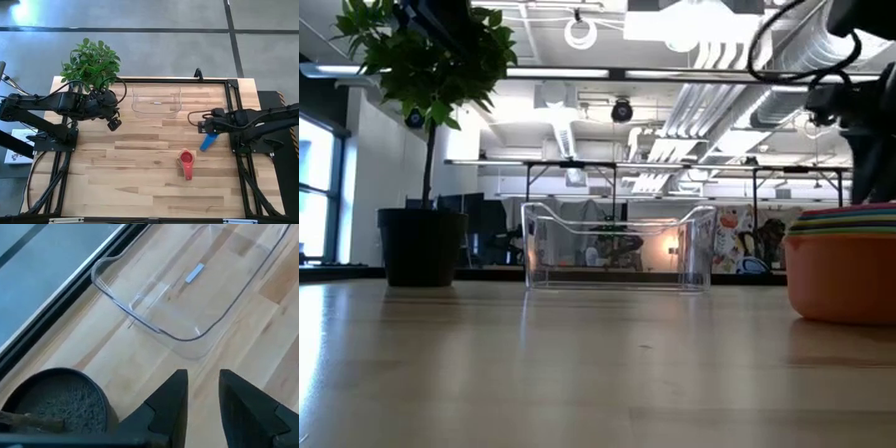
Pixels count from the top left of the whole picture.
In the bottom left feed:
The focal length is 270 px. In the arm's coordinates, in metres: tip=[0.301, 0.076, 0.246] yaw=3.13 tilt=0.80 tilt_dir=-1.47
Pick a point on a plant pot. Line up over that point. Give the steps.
Plant pot: pixel (52, 401)
Spot straight below the gripper: (213, 436)
Offset right in the image ≈ -0.174 m
Offset up in the image ≈ 0.031 m
Image right, in the arm's axes = (cos(yaw), sin(yaw)) = (cos(3.13), sin(3.13)) = (-1.000, 0.012)
Image up, in the arm's axes = (-sin(yaw), cos(yaw)) = (-0.012, -1.000)
Move = offset right * image right + offset up * image up = -0.174 * (-1.000, 0.012) + 0.031 * (-0.012, -1.000) = (0.174, -0.033) m
Target = tip + move = (0.301, 0.076) + (0.174, -0.033) = (0.475, 0.043) m
Length of the move = sqrt(0.174^2 + (-0.033)^2) = 0.177 m
Lined up to begin with (within 0.02 m)? 0.177 >= 0.02, so no
